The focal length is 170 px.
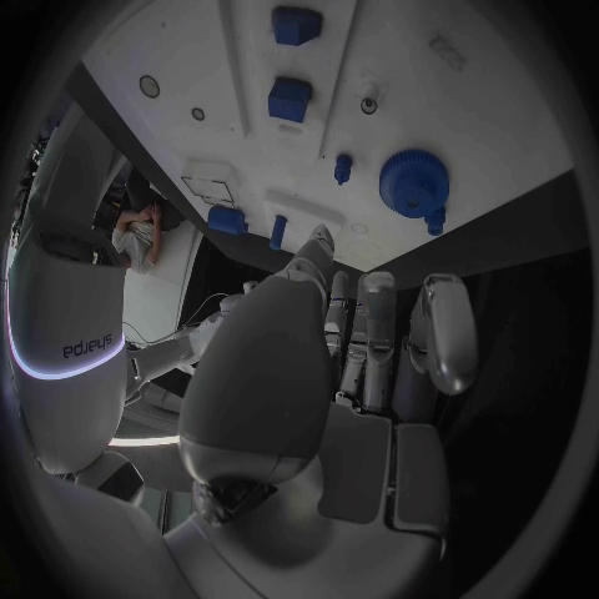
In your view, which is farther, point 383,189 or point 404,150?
point 383,189

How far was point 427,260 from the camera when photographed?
196 millimetres

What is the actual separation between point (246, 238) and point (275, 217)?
199mm

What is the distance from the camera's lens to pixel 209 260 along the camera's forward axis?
5.509 ft

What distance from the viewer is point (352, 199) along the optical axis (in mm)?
157

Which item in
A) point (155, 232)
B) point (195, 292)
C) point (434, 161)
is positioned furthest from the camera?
point (195, 292)

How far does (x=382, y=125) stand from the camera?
0.079m

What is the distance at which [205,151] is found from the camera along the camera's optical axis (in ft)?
0.438

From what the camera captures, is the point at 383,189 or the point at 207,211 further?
the point at 207,211

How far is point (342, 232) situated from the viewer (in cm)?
22.4

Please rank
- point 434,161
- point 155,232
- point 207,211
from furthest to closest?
1. point 155,232
2. point 207,211
3. point 434,161

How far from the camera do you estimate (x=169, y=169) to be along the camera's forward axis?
163 millimetres

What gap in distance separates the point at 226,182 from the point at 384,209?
16.9 centimetres

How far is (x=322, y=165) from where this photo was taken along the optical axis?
130 millimetres

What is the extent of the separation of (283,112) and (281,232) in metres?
0.137

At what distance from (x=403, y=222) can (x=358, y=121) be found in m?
0.104

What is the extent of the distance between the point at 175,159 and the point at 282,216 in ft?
0.510

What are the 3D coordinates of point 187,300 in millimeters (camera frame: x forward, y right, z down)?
(1632, -1270, -8)

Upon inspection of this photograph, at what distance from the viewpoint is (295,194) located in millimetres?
178

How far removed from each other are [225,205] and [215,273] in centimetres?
164.6

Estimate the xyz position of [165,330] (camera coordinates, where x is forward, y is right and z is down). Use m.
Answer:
(1.517, -1.529, 0.262)

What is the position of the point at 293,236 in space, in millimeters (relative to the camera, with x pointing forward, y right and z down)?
(254, -12, -81)
